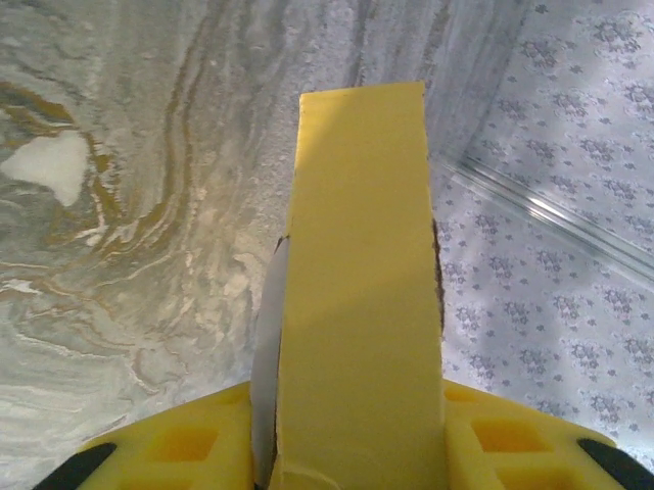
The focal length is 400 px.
(1) I need the actual distance from the spot at <564, 290> to the spot at <232, 466>, not the on-screen one.
(A) 31.2 inches (B) 57.9 inches
Solution: A
(2) I need the actual distance from the spot at <225, 371> to the spot at <587, 31>, not the on-screen one.
(A) 19.6 inches (B) 13.3 inches
Solution: A
(3) I need the actual distance from the spot at <36, 461> to the spot at <42, 258>, not the on-screen one.
(A) 4.2 inches (B) 1.9 inches
Solution: A
